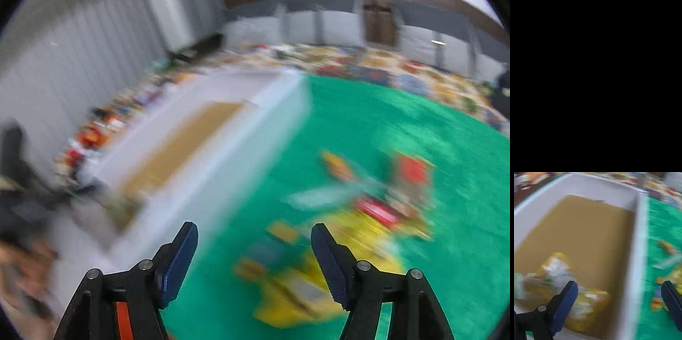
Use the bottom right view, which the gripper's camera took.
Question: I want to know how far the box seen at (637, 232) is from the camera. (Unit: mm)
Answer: 250

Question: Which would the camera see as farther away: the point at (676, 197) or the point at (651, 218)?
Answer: point at (676, 197)

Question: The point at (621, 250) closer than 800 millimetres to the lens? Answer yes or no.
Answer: Yes

